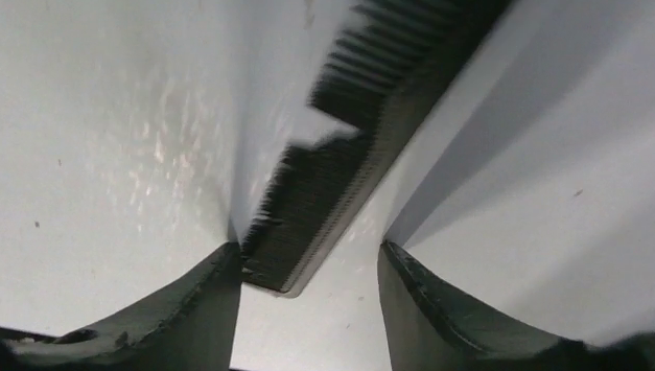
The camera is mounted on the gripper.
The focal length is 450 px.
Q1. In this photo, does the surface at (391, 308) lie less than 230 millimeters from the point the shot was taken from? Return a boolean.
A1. True

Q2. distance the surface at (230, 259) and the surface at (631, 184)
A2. Roughly 113 millimeters.

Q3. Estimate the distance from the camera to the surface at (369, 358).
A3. Roughly 210 millimeters.

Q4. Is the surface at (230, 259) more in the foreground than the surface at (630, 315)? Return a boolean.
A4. True

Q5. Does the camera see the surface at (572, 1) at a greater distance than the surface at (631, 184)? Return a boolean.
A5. False

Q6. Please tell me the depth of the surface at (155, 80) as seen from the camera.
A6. Roughly 101 millimeters.

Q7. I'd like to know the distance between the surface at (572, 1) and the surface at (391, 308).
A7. Roughly 81 millimeters.

